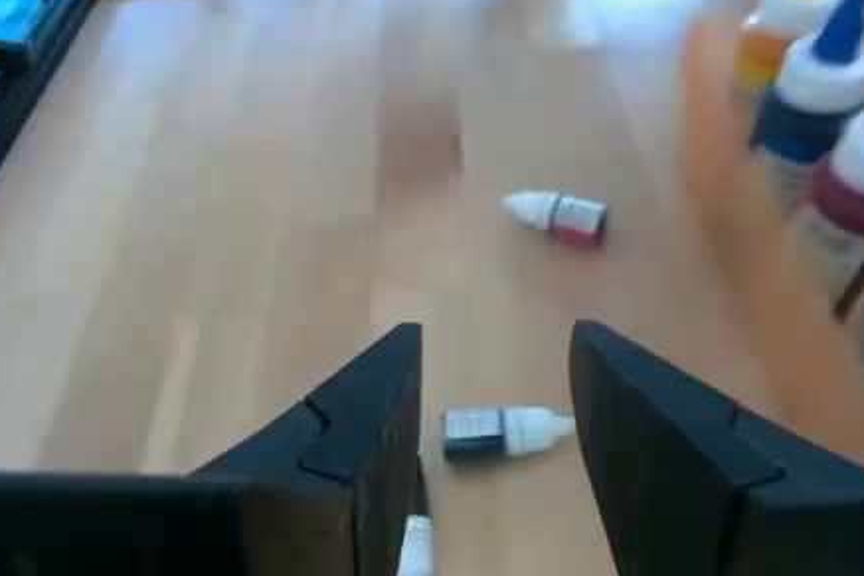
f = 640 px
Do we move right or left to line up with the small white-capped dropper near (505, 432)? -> Right
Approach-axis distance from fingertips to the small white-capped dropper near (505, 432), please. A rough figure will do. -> 10 centimeters
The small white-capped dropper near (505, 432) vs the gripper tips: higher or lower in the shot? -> Lower
